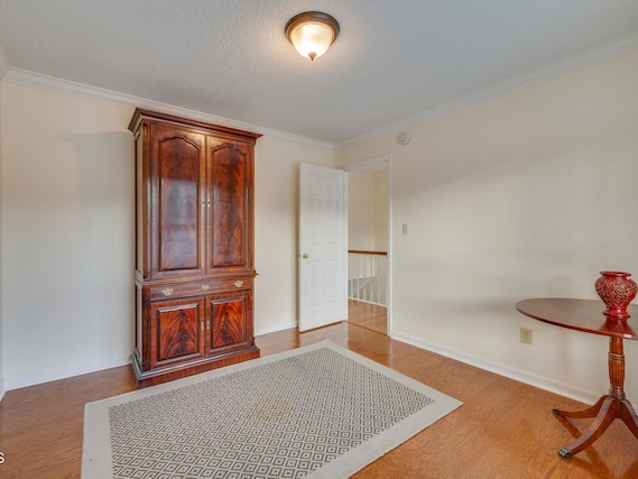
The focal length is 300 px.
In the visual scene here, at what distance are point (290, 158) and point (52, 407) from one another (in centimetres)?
323

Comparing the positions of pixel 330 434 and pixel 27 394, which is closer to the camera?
pixel 330 434

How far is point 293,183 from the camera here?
12.6 feet

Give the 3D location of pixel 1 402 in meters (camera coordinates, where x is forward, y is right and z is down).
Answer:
(2.00, -2.24, 1.15)

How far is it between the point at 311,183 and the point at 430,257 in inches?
64.8

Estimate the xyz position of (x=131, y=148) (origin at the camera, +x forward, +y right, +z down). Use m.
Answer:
(2.68, -1.73, -0.84)

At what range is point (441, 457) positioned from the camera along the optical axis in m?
1.65

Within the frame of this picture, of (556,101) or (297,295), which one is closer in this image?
(556,101)

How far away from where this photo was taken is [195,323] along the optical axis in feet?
8.31

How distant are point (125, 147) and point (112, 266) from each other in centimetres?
108

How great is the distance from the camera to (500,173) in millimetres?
2608

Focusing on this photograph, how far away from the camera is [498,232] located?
2635 mm

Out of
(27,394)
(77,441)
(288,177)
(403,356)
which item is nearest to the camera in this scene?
(77,441)

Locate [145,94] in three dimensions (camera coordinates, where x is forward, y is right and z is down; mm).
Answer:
(2601, -1558, -1292)

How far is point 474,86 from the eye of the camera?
2.60 metres

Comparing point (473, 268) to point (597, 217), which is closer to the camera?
point (597, 217)

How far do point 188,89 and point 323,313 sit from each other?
2.89 m

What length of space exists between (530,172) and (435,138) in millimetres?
931

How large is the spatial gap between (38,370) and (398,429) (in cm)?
278

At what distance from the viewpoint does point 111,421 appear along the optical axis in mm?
1846

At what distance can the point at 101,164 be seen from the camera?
8.33 ft

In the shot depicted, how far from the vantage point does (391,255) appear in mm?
3469

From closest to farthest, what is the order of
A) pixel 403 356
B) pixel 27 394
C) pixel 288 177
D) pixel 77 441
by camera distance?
pixel 77 441
pixel 27 394
pixel 403 356
pixel 288 177
